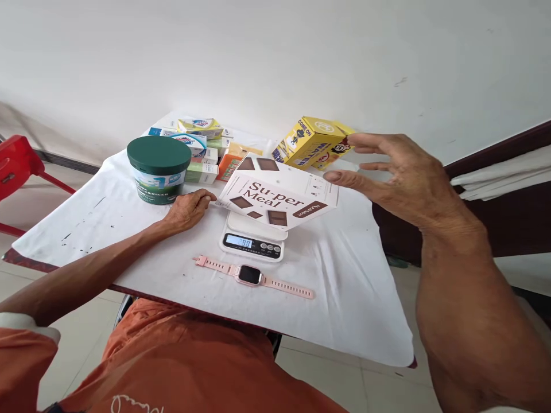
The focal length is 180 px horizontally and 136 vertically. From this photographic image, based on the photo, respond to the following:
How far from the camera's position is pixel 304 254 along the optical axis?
453 mm

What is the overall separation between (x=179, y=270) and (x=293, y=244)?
25.7cm

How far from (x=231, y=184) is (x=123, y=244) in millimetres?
216

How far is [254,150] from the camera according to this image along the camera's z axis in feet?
1.45

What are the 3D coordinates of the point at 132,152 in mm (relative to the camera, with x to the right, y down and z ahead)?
(-209, -109, 223)

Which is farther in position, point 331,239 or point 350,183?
point 331,239

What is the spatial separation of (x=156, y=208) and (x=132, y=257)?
5.90 inches

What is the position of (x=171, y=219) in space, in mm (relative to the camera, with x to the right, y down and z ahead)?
(-175, 30, 283)

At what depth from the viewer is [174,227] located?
278 millimetres

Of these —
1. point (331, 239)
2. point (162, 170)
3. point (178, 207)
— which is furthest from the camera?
point (331, 239)

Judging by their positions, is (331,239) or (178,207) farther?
(331,239)

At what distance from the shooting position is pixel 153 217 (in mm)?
324

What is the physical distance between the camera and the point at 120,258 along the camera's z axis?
0.21m

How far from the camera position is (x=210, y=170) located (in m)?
0.40

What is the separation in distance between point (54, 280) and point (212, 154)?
41.3cm

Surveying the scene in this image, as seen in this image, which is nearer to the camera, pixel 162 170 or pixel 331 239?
pixel 162 170

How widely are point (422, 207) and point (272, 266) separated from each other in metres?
0.26

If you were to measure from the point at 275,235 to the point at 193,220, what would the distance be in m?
0.18

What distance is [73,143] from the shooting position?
661 mm

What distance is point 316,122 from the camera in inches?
21.33

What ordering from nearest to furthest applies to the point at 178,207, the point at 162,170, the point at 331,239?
1. the point at 162,170
2. the point at 178,207
3. the point at 331,239

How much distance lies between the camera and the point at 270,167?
314 mm

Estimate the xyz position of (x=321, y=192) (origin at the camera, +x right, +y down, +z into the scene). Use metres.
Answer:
(0.064, -0.028, 0.329)
